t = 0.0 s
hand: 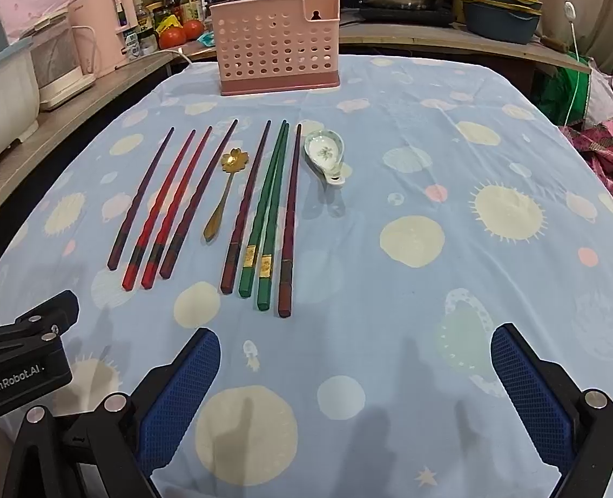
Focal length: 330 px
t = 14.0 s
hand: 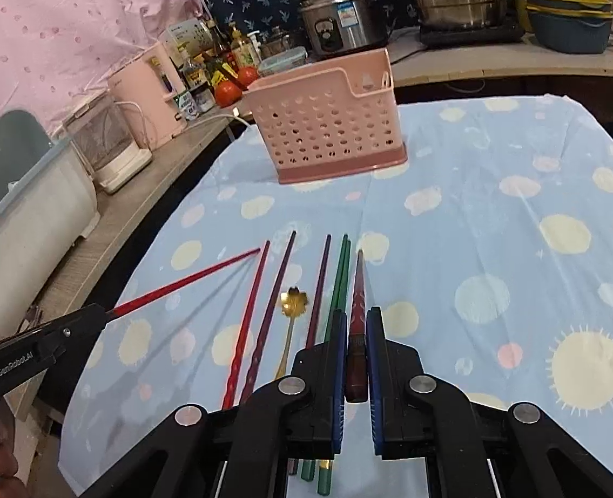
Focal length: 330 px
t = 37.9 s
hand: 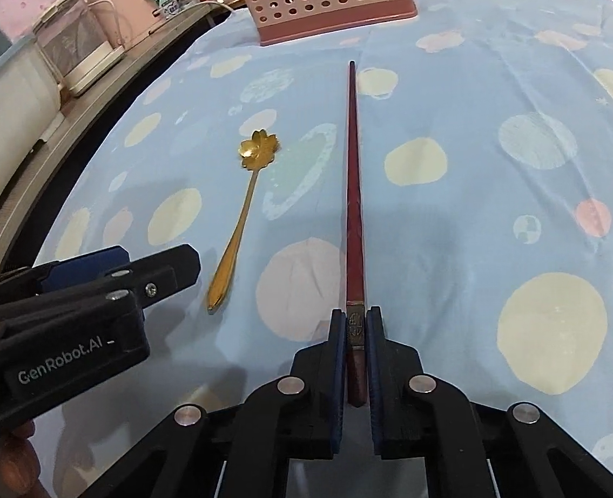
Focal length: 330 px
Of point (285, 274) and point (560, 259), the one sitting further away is point (285, 274).
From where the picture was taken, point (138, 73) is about 44 cm away.
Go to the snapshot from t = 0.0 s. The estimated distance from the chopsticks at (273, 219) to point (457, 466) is 20 cm.
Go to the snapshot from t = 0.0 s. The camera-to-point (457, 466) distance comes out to 12 cm.
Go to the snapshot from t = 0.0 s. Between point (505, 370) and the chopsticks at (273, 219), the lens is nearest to point (505, 370).
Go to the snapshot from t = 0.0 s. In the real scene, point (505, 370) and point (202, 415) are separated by 15 cm, point to point.
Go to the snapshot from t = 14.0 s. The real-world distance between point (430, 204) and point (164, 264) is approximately 36 cm.
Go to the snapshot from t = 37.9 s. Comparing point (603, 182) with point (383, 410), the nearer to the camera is point (383, 410).
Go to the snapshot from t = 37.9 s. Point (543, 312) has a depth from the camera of 10 cm.
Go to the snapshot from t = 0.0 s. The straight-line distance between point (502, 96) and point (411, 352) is 45 cm.
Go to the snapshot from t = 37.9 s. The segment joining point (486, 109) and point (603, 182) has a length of 8 cm.
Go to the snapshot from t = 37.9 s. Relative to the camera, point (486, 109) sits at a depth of 16 cm.
